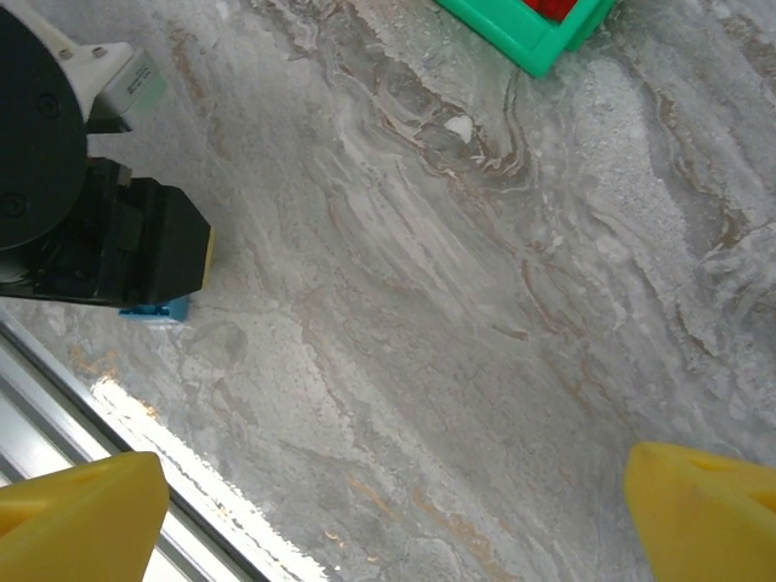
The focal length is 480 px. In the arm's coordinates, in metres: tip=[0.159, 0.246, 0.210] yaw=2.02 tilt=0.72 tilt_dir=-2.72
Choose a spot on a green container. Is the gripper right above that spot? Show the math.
Green container: at (526, 36)
Where the gripper would land: (388, 441)
Gap right in the image ≈ 0.096 m
Gap up in the image ≈ 0.252 m
Image right, in the arm's axes = (cos(yaw), sin(yaw)) = (cos(2.02), sin(2.02)) = (-0.434, 0.901)
Image up, in the arm's axes = (-sin(yaw), cos(yaw)) = (-0.901, -0.434)
Move = gap right × image right + gap up × image up = 0.096 × (-0.434, 0.901) + 0.252 × (-0.901, -0.434) = (-0.269, -0.023) m
Goal = tip + move = (0.159, 0.246) + (-0.269, -0.023) = (-0.110, 0.223) m
Distance to move = √((-0.269)² + (-0.023)²) = 0.270 m
Lined up (within 0.02 m)? 0.270 ≥ 0.02, so no
